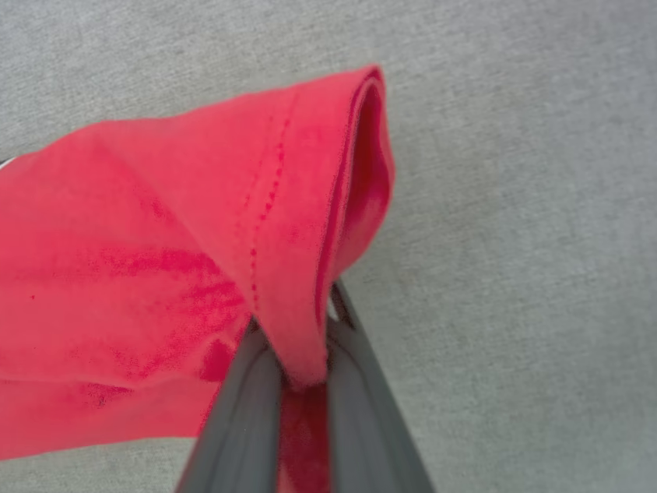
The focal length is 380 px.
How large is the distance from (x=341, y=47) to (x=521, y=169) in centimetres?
8.3

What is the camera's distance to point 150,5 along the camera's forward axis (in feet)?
0.52

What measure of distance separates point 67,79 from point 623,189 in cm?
23.3

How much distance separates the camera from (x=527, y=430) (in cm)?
15.1

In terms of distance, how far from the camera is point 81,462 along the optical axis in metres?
0.17

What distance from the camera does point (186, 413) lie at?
159 mm

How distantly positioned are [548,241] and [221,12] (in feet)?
0.52

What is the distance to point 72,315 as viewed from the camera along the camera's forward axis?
6.23 inches

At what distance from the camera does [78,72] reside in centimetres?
16.1

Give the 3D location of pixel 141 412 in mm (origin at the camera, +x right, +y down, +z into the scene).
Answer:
(-83, 74, 161)

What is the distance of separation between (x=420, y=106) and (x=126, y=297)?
0.14m

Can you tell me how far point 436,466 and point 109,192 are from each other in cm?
17.1

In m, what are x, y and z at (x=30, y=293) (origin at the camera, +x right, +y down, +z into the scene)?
(-0.136, 0.021, 0.160)

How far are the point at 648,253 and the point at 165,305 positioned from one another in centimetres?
18.5

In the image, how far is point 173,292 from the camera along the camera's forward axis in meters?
0.15

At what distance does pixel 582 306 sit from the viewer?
146mm

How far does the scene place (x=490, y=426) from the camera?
0.500ft

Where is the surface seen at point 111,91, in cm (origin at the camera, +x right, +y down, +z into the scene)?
(-9.6, -6.9, 15.9)
